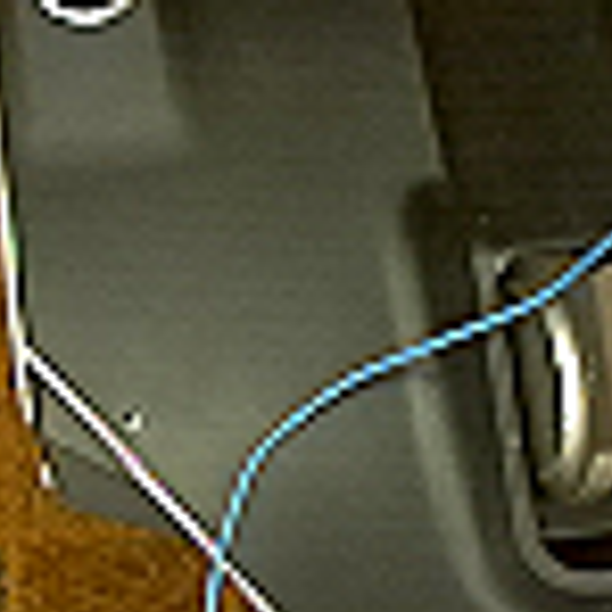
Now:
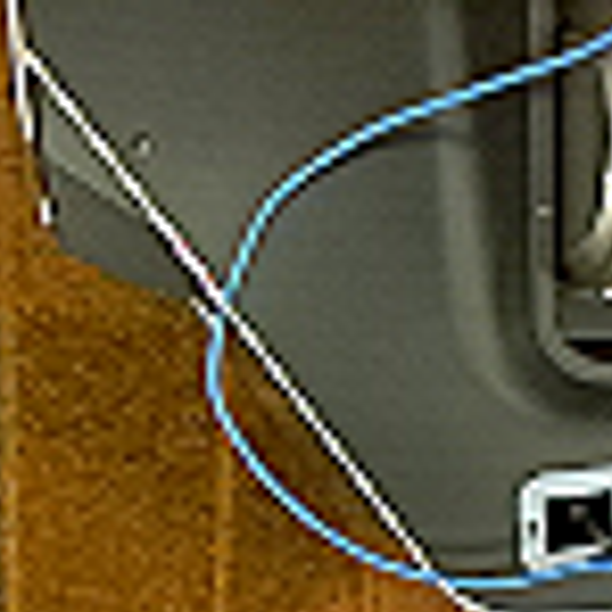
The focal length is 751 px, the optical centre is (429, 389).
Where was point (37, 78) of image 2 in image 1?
[37, 374]
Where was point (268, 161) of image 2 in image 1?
[253, 418]
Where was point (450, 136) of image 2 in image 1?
[418, 382]
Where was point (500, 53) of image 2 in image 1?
[455, 303]
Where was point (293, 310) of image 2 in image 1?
[285, 554]
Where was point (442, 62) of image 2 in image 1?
[403, 318]
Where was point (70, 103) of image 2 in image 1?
[69, 392]
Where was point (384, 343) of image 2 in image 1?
[375, 575]
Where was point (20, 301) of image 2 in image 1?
[27, 535]
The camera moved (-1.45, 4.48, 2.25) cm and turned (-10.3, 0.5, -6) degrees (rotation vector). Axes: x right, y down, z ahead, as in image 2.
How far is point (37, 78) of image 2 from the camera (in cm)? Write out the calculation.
In image 1: (37, 374)
Lens distortion: small
Without the rotation = (37, 374) rotated by (10.3, -0.5, 6) degrees = (30, 194)
Parallax in y = 194 - 78 = 116 px
Pixels from centre = 194 - 389 = -195 px
Depth = (focal length * move down - pixels from centre * move ahead) / parallax = (751 * 4.48 - (-195) * 2.25) / 116 = (3364.48 - (-438.75)) / 116 = 3803.23 / 116 = 32.8 cm
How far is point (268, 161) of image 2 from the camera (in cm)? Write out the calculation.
In image 1: (253, 418)
Lens distortion: small
Without the rotation = (253, 418) rotated by (10.3, -0.5, 6) degrees = (249, 263)
Parallax in y = 263 - 161 = 102 px
Pixels from centre = 263 - 389 = -126 px
Depth = (focal length * move down - pixels from centre * move ahead) / parallax = (751 * 4.48 - (-126) * 2.25) / 102 = (3364.48 - (-283.5)) / 102 = 3647.98 / 102 = 35.8 cm
